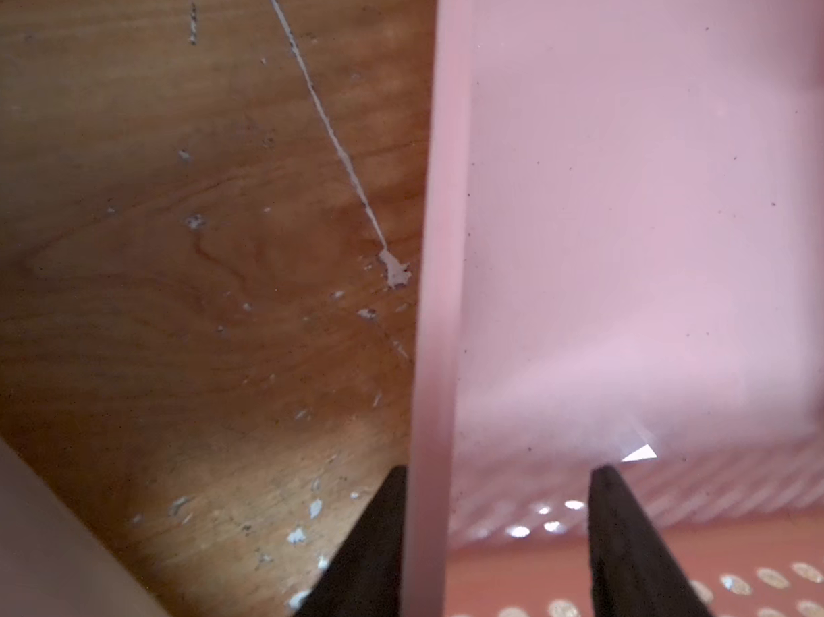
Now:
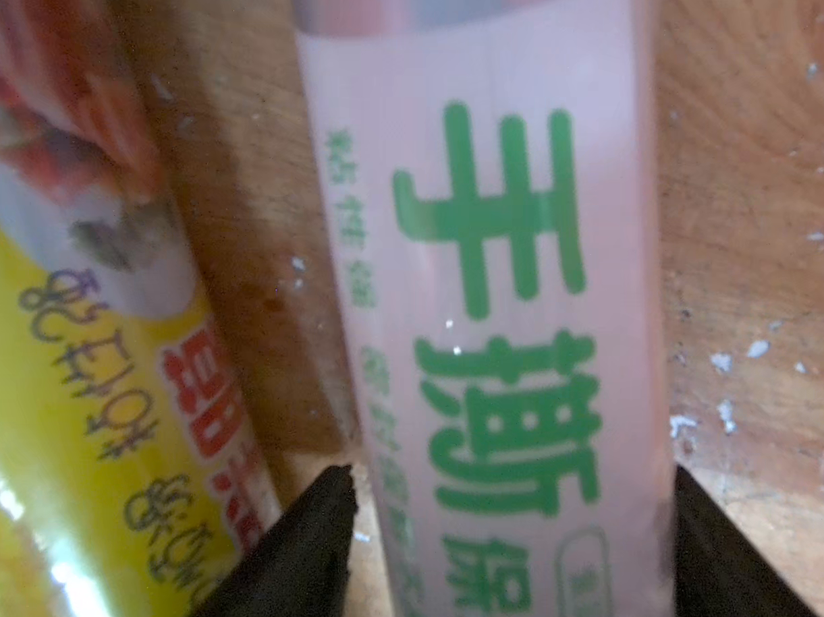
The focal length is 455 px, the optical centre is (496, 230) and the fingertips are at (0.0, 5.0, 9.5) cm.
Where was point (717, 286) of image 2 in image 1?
[256, 494]
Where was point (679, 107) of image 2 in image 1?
[142, 413]
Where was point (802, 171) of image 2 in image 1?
[260, 386]
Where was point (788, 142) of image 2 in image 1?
[237, 377]
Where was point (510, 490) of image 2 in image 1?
out of view
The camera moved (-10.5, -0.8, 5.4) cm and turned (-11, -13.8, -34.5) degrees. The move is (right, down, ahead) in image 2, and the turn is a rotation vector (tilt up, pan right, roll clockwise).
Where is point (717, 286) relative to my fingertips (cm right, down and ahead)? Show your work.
Same point in image 1: (256, 494)
Lens distortion: small
With the camera's turn undone = (256, 494) rotated by (11, 13.8, 34.5) degrees = (322, 251)
Shift in x = 322 - 717 = -395 px
Pixels from centre = 322 - 496 = -174 px
Depth = (focal length · move right - pixels from centre · move ahead) / shift = (455 · (-10.5) - (-174) · 5.4) / (-395) = (-4777.5 - (-939.6)) / (-395) = -3837.9 / (-395) = 9.7 cm
Right of the camera = (x - centre x) · depth / focal length = (717 - 496) · 9.7 / 455 = 4.7 cm
Down from the camera = (y - centre y) · depth / focal length = (286 - 230) · 9.7 / 455 = 1.2 cm
From the fingertips = (right, down, depth) - fingertips = (4.7, 1.2, 9.7) - (0.0, 5.0, 9.5) = (4.7, -3.8, 0.2) cm
Would the fingertips close on that exact spot? no
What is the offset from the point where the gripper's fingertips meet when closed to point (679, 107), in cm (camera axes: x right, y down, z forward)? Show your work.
Same point in image 1: (142, 413)
Lens distortion: small
With the camera's turn undone = (142, 413) rotated by (11, 13.8, 34.5) degrees = (282, 140)
Shift in x = 282 - 679 = -397 px
Pixels from centre = 282 - 496 = -214 px
Depth = (focal length · move right - pixels from centre · move ahead) / shift = (455 · (-10.5) - (-214) · 5.4) / (-397) = (-4777.5 - (-1155.6)) / (-397) = -3621.9 / (-397) = 9.1 cm
Right of the camera ≈ 3.7 cm
Down from the camera ≈ -2.3 cm
From the fingertips = (right, down, depth) - fingertips = (3.7, -2.3, 9.1) - (0.0, 5.0, 9.5) = (3.7, -7.3, -0.4) cm
Would the fingertips close on that exact spot? no
